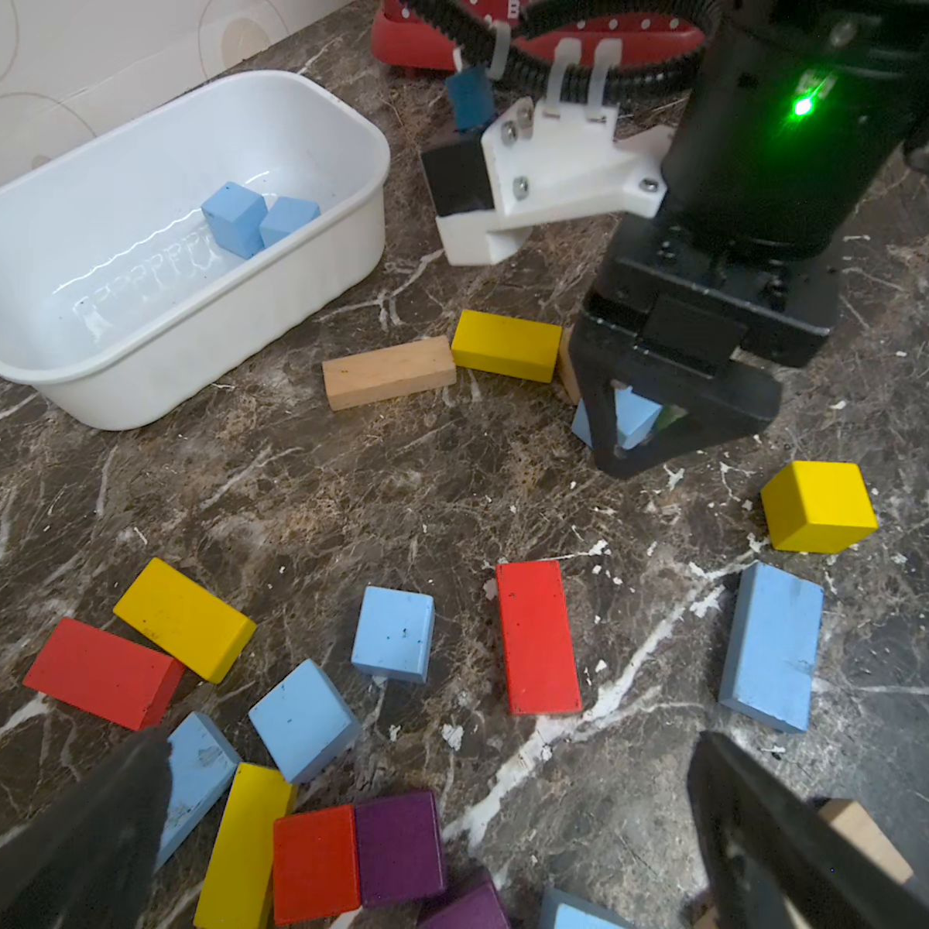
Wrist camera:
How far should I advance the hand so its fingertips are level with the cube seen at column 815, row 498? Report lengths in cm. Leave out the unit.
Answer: 13.8
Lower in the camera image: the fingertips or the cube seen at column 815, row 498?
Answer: the fingertips
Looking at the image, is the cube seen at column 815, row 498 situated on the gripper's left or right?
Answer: right
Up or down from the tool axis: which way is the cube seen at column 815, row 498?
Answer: down
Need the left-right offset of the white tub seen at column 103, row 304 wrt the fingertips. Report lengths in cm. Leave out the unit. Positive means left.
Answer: +21.9
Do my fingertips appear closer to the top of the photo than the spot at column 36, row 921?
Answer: yes
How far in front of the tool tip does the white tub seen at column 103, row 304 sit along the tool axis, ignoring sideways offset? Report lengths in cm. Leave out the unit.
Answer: 29.3
